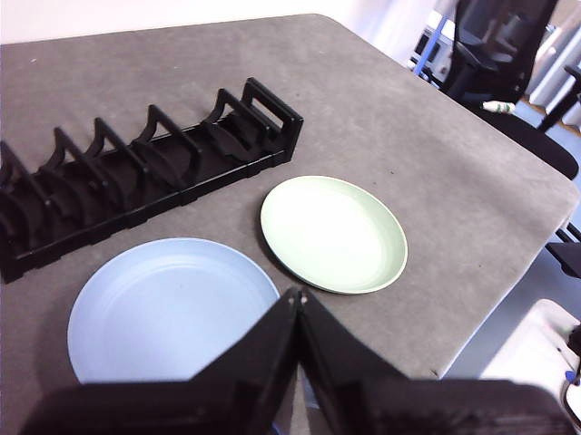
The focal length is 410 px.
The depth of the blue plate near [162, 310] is 42.5 cm.
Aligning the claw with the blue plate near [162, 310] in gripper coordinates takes 13.9 cm left and 16.6 cm down.
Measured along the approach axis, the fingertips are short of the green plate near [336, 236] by 40.1 cm.
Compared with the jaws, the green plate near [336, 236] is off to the right.
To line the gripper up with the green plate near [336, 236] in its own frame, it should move 5.3 cm right and 14.7 cm down.
